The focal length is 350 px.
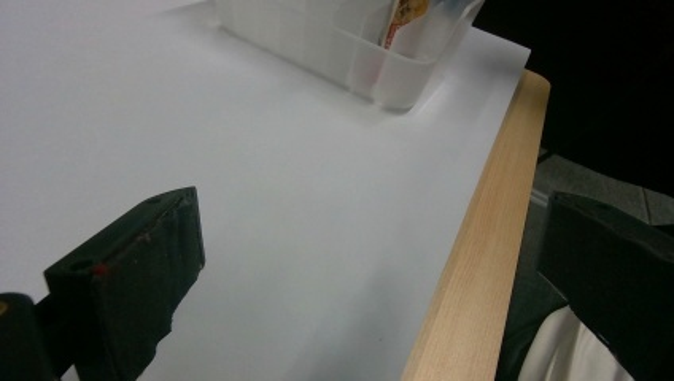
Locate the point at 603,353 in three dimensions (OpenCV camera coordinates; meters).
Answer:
(0.170, 0.104, 0.217)

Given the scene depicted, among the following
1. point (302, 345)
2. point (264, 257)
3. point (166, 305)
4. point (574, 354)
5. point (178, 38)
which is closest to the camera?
point (166, 305)

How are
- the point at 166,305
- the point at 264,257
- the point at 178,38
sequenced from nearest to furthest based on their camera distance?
the point at 166,305
the point at 264,257
the point at 178,38

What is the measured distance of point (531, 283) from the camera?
0.888 feet

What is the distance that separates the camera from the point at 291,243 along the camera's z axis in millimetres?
184

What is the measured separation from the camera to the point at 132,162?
7.86 inches

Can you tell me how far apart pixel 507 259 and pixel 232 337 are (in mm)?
177

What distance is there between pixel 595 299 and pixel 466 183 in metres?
0.19

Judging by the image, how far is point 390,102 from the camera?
285mm

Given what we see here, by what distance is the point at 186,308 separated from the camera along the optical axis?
15.0 cm

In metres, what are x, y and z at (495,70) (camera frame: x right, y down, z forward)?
(0.187, -0.140, 0.401)

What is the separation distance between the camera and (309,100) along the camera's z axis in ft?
0.92

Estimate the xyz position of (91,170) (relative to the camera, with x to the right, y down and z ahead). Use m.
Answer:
(-0.135, -0.011, 0.189)

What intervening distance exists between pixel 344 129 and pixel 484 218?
122mm

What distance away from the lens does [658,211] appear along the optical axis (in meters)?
1.20

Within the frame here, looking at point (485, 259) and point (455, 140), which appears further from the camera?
point (455, 140)

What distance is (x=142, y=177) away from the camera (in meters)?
0.19

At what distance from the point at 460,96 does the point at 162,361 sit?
1.064ft

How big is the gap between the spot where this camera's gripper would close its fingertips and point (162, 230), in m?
0.06

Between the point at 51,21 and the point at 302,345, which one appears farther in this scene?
the point at 51,21

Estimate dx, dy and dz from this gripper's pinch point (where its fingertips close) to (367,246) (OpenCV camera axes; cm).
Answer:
(0.8, 2.5, 8.1)

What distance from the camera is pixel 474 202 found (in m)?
0.26

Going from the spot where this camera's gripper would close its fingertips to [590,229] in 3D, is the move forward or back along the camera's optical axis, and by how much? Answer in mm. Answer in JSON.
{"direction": "back", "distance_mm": 45}

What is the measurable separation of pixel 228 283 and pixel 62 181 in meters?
0.11

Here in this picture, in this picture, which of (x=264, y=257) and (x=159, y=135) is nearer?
(x=264, y=257)

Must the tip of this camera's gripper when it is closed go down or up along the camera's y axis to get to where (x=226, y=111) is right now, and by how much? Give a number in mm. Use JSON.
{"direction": "up", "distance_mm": 63}

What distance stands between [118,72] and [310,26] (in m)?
0.15
